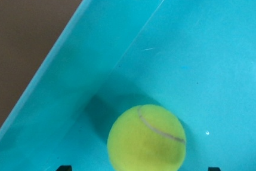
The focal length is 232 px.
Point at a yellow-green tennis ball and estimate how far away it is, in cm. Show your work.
Pixel: (147, 144)
Opposite edges: (107, 144), (185, 144)
Span in pixels = 185 - 107 = 78 px
Actual span ≈ 7.0 cm
Distance from the camera = focal length × actual span / span in pixels = 232 × 7.0 / 78 = 20.8 cm
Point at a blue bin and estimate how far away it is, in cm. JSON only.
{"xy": [79, 72], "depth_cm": 16.9}
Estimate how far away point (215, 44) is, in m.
0.209
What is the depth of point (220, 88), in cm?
21.3
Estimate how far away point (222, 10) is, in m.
0.204
